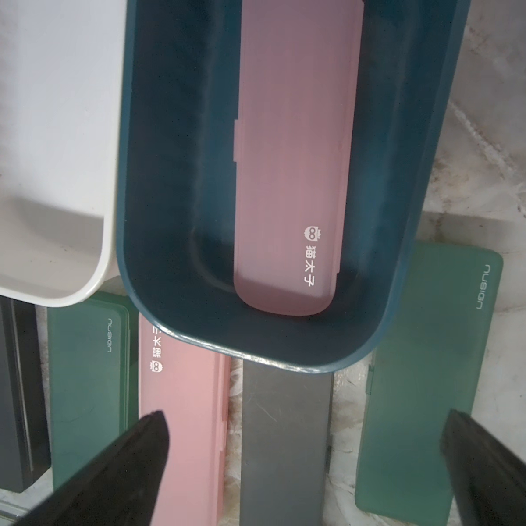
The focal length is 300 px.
**Question:** how to center the jaws on the pink case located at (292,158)? left or right, up or down, how much
Report lengths in cm.
**Answer:** left: 1.1 cm, up: 5.8 cm

**Question:** Quick one: lateral offset from the jaws to the blue bin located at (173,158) in cm?
**Answer:** left: 9.0 cm

**Question:** Please estimate how far the blue bin lies ahead of the gripper tips along its pointing axis. Report lengths in cm.
**Answer:** 14.1 cm

